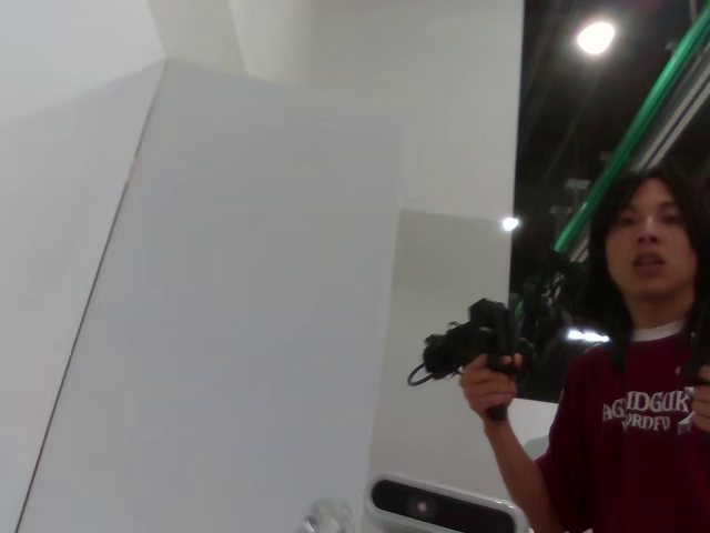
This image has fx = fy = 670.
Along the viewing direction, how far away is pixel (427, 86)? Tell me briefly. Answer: Its depth is about 2389 mm.
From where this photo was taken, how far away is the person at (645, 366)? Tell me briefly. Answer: It's roughly 1152 mm from the lens.
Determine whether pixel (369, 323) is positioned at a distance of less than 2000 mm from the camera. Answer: yep
